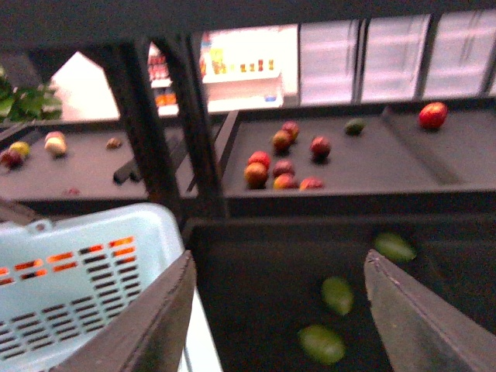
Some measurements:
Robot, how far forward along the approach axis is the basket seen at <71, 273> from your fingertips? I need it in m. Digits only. 0.170
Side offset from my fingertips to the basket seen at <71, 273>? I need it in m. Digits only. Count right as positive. -0.204
